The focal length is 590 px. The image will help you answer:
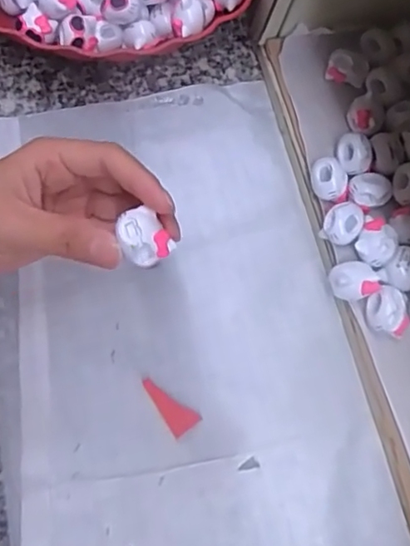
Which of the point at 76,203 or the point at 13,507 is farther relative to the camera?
the point at 13,507

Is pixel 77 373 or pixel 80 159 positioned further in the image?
pixel 77 373

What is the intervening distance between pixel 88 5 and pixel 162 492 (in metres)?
0.288

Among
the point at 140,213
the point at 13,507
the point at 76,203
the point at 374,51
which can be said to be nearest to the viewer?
the point at 140,213

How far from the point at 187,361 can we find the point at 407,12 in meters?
0.261

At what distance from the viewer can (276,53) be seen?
0.376 m

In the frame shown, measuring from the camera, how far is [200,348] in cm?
35.1

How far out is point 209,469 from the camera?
13.47 inches

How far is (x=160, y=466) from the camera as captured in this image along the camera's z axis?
1.112 ft

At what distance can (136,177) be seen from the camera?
0.259 metres

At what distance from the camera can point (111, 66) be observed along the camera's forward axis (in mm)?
378

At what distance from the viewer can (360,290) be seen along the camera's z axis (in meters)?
0.337

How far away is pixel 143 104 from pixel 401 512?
27.1 centimetres

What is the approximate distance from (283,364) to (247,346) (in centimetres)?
2.2

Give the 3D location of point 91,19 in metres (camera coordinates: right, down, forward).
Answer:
(-0.072, -0.160, 0.349)

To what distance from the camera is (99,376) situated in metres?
0.342

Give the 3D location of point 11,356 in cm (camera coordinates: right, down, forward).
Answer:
(-10.7, 4.3, 34.5)

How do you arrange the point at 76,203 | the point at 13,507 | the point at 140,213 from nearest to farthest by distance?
the point at 140,213 < the point at 76,203 < the point at 13,507

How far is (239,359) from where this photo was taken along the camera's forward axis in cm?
35.2

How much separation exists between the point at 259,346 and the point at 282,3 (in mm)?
205

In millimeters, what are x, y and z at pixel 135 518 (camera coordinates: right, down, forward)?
(-36, 119, 334)

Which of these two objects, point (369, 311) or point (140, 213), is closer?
point (140, 213)

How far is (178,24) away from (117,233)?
17.0 cm
